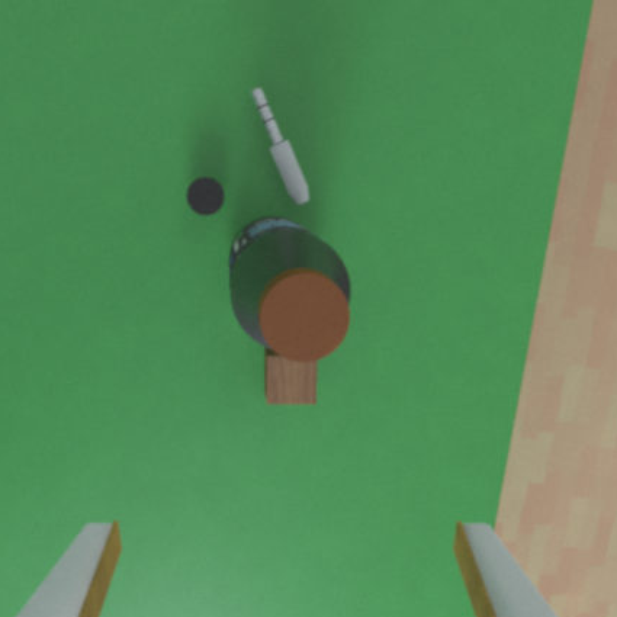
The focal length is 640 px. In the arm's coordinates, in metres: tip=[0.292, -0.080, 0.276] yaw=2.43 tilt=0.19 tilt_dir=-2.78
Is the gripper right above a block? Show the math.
Block: at (289, 379)
Where the gripper would land: (251, 327)
Offset right in the picture: about 0.020 m
Offset up in the picture: about -0.023 m
Picture right, in the arm's axes = (cos(yaw), sin(yaw)) = (cos(2.43), sin(2.43)) = (-0.757, 0.653)
Picture up, in the arm's axes = (-sin(yaw), cos(yaw)) = (-0.653, -0.757)
Move = offset right * picture right + offset up * picture up = 0.020 * (-0.757, 0.653) + (-0.023) * (-0.653, -0.757) = (0.000, 0.030) m
Goal = tip + move = (0.292, -0.080) + (0.000, 0.030) = (0.292, -0.050) m
Length of the move = sqrt(0.000^2 + 0.030^2) = 0.030 m
Lined up (within 0.02 m)? 0.030 >= 0.02, so no
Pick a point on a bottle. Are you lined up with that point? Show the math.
Bottle: at (293, 296)
Where the gripper would land: (251, 327)
Offset right in the picture: about 0.008 m
Offset up in the picture: about 0.046 m
Picture right, in the arm's axes = (cos(yaw), sin(yaw)) = (cos(2.43), sin(2.43)) = (-0.757, 0.653)
Picture up, in the arm's axes = (-sin(yaw), cos(yaw)) = (-0.653, -0.757)
Move = offset right * picture right + offset up * picture up = 0.008 * (-0.757, 0.653) + 0.046 * (-0.653, -0.757) = (-0.036, -0.030) m
Goal = tip + move = (0.292, -0.080) + (-0.036, -0.030) = (0.256, -0.110) m
Length of the move = sqrt((-0.036)^2 + (-0.030)^2) = 0.047 m
Lined up (within 0.02 m)? 0.047 >= 0.02, so no
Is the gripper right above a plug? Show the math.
Plug: at (282, 151)
Where the gripper would land: (251, 327)
Offset right in the picture: about 0.016 m
Offset up in the picture: about 0.097 m
Picture right, in the arm's axes = (cos(yaw), sin(yaw)) = (cos(2.43), sin(2.43)) = (-0.757, 0.653)
Picture up, in the arm's axes = (-sin(yaw), cos(yaw)) = (-0.653, -0.757)
Move = offset right * picture right + offset up * picture up = 0.016 * (-0.757, 0.653) + 0.097 * (-0.653, -0.757) = (-0.075, -0.063) m
Goal = tip + move = (0.292, -0.080) + (-0.075, -0.063) = (0.217, -0.143) m
Length of the move = sqrt((-0.075)^2 + (-0.063)^2) = 0.098 m
Lined up (within 0.02 m)? 0.098 >= 0.02, so no
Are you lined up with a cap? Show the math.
Cap: at (205, 196)
Where the gripper would land: (251, 327)
Offset right in the picture: about -0.024 m
Offset up in the picture: about 0.074 m
Picture right, in the arm's axes = (cos(yaw), sin(yaw)) = (cos(2.43), sin(2.43)) = (-0.757, 0.653)
Picture up, in the arm's axes = (-sin(yaw), cos(yaw)) = (-0.653, -0.757)
Move = offset right * picture right + offset up * picture up = -0.024 * (-0.757, 0.653) + 0.074 * (-0.653, -0.757) = (-0.030, -0.072) m
Goal = tip + move = (0.292, -0.080) + (-0.030, -0.072) = (0.262, -0.152) m
Length of the move = sqrt((-0.030)^2 + (-0.072)^2) = 0.078 m
Lined up (within 0.02 m)? 0.078 >= 0.02, so no
